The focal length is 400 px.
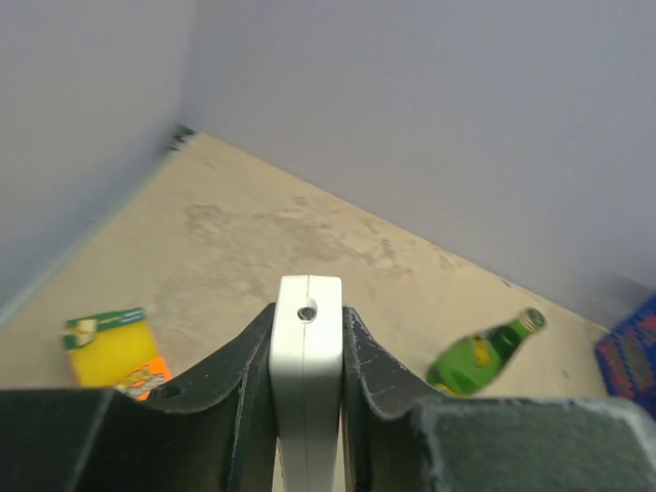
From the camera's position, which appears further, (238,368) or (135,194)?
(135,194)

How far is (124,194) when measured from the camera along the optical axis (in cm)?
57.5

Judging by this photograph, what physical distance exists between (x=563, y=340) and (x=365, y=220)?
441mm

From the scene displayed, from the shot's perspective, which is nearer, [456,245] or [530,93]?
[530,93]

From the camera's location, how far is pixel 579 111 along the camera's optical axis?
576mm

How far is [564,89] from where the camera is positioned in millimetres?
562

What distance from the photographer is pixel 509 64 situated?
21.85 inches

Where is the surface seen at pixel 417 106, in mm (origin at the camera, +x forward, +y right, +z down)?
(621, 130, -223)

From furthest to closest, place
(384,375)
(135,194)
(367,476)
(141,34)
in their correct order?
(135,194) > (141,34) > (384,375) > (367,476)

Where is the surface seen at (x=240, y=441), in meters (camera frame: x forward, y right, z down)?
(0.072, -0.017, 0.035)

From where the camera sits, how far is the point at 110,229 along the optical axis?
1.697ft

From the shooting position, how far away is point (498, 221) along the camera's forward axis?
72.9 centimetres

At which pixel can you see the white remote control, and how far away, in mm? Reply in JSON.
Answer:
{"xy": [305, 359], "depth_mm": 102}

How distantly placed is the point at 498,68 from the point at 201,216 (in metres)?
0.479

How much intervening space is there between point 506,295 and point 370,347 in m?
0.752

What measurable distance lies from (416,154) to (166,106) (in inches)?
16.42

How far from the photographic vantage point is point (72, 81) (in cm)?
40.3

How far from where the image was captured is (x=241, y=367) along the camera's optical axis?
0.087 meters
